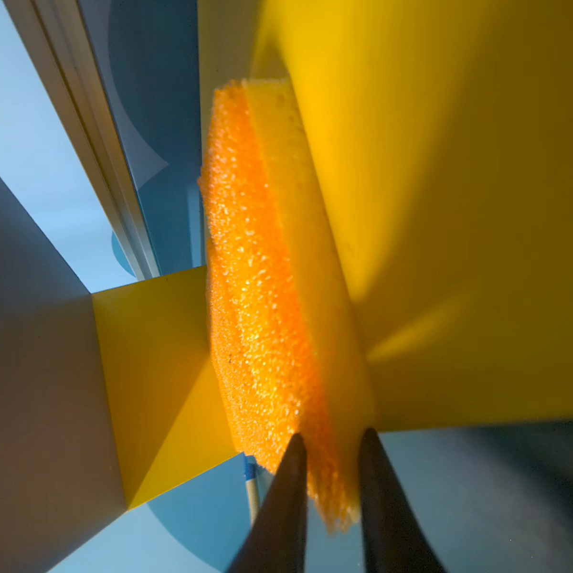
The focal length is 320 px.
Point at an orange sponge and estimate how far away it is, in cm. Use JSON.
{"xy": [284, 341], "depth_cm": 9.0}
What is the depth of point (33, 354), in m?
0.188
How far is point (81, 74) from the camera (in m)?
0.195
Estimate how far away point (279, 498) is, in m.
0.068
